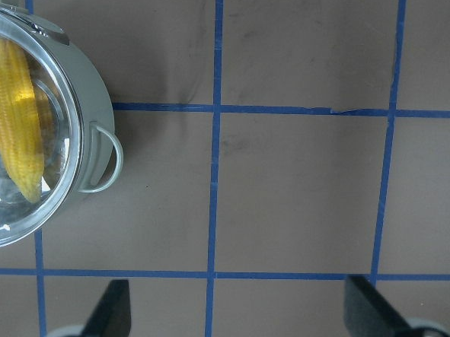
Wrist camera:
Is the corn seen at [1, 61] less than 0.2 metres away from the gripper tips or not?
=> No.
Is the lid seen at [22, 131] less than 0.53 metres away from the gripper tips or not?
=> Yes.
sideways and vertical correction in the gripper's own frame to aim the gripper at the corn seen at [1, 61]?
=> Left by 0.230 metres / up by 0.137 metres.
